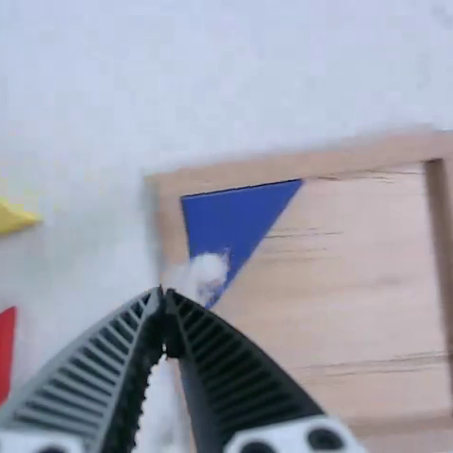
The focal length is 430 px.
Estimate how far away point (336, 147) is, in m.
0.170
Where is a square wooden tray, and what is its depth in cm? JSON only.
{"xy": [360, 292], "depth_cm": 17.4}
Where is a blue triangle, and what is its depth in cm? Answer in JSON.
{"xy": [226, 221], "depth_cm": 16.8}
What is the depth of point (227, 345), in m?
0.101
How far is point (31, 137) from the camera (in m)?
0.181
